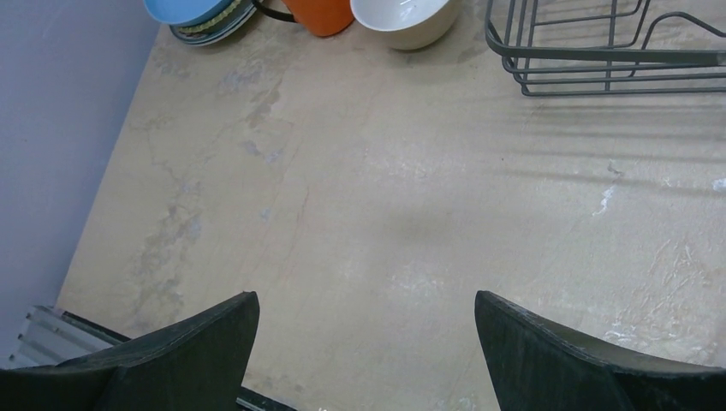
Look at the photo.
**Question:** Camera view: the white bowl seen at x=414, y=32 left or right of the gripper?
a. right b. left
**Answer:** a

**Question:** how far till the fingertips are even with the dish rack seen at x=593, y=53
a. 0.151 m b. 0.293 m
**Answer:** a

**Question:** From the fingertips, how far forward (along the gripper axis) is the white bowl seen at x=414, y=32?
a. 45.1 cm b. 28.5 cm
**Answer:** b

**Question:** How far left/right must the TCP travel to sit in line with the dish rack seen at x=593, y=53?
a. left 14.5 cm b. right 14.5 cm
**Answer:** b

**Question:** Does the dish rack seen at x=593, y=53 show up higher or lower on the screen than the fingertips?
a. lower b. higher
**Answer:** b

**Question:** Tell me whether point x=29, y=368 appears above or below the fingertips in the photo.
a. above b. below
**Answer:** b

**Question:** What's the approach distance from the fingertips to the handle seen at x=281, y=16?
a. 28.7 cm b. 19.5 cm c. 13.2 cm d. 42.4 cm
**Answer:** d

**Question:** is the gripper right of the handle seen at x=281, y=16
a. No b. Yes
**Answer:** b

